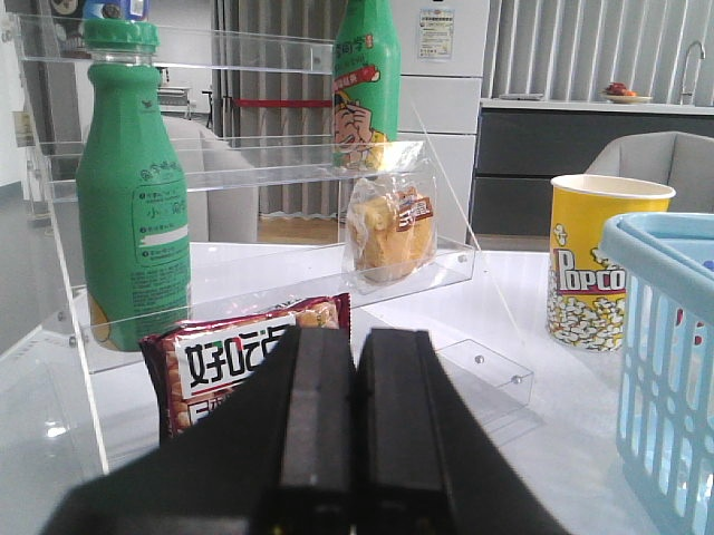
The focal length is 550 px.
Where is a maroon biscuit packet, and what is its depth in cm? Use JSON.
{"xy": [196, 361], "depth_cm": 32.8}
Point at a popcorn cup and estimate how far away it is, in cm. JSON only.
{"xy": [586, 284], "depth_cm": 57.9}
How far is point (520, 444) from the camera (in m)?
0.441
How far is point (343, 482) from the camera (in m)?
0.071
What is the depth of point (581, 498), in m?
0.384
